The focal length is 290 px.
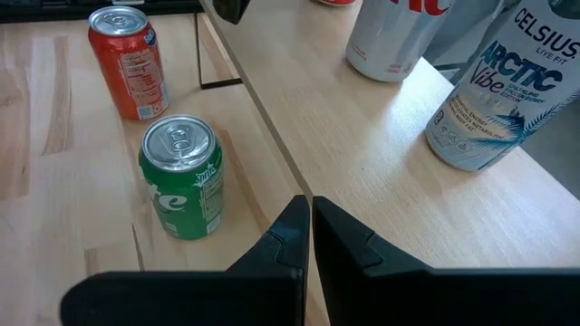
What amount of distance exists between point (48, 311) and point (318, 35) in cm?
34.9

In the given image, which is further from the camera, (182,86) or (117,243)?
(182,86)

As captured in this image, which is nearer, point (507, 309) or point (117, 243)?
point (507, 309)

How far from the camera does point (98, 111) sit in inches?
14.86

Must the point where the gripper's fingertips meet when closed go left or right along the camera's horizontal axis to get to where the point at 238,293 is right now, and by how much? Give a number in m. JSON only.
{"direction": "left", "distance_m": 0.017}

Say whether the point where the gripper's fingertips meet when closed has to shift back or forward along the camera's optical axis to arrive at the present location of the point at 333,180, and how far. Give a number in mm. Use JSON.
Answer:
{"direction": "forward", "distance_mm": 88}

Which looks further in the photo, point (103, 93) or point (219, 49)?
point (219, 49)

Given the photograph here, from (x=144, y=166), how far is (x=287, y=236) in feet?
0.57

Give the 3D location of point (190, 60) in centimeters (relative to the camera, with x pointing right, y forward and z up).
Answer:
(-15.5, 46.9, 15.9)

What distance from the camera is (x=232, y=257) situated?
29.5cm

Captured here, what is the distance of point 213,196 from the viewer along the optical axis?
247mm

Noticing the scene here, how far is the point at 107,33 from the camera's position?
11.20 inches

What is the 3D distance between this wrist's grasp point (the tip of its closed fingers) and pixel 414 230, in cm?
10.4

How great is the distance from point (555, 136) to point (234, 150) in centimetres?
238.3

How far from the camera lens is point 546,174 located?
23.4 cm

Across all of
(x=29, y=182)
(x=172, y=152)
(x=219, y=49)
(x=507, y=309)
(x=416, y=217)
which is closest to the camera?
(x=507, y=309)

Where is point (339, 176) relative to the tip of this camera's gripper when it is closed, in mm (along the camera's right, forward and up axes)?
(24, 90, 8)

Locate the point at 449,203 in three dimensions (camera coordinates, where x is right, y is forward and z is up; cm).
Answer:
(11.1, 20.0, -3.0)

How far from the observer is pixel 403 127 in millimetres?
239

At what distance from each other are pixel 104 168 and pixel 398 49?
32.6 centimetres

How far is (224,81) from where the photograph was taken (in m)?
0.45

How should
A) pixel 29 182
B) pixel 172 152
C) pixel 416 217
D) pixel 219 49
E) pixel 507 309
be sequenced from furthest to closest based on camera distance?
pixel 219 49
pixel 29 182
pixel 172 152
pixel 416 217
pixel 507 309

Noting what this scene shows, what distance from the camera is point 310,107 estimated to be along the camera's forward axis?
23.5 cm

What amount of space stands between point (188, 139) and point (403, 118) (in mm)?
175

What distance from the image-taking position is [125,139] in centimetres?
36.0

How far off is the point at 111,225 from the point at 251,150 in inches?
6.88

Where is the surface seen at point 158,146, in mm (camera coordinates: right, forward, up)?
(-95, 215, 10)
